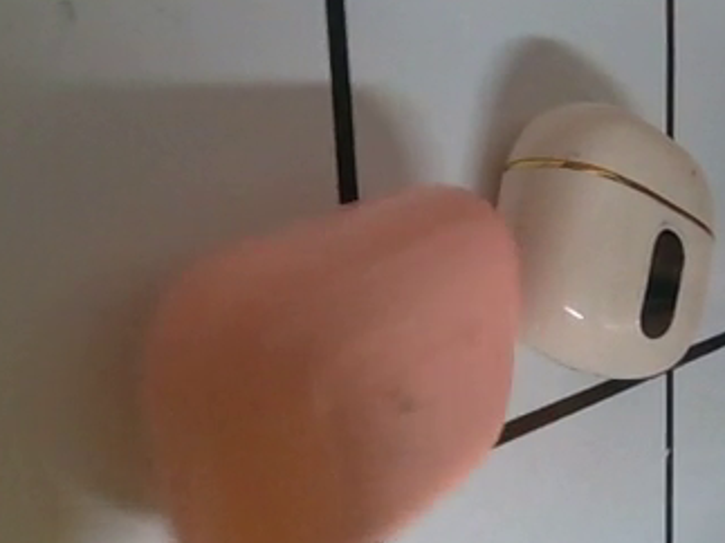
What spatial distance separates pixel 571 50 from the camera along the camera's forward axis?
0.558 ft

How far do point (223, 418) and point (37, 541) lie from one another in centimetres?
2.6

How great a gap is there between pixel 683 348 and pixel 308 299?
0.096m

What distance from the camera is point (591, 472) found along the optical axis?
0.183 metres

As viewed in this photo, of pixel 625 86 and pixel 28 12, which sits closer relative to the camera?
pixel 28 12

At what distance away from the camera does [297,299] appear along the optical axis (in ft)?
0.313

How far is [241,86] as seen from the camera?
118 millimetres

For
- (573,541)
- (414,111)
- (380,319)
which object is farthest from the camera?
(573,541)

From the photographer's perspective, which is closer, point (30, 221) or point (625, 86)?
point (30, 221)

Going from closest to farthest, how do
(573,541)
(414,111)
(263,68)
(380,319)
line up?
1. (380,319)
2. (263,68)
3. (414,111)
4. (573,541)

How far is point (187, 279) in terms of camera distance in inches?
4.34

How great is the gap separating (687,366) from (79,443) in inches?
6.17

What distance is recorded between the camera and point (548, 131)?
0.481 ft

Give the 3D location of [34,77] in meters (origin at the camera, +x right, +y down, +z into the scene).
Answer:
(-0.035, -0.020, 0.100)

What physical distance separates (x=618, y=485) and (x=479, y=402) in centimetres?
9.4

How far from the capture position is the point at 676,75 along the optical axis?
20.0 centimetres

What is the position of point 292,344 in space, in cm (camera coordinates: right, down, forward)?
(-0.7, 0.8, 9.6)

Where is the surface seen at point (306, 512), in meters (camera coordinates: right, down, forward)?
(-0.006, 0.028, 0.101)

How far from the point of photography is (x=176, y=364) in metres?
0.102

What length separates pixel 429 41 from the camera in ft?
0.468

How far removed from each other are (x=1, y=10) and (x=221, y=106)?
2.8 centimetres
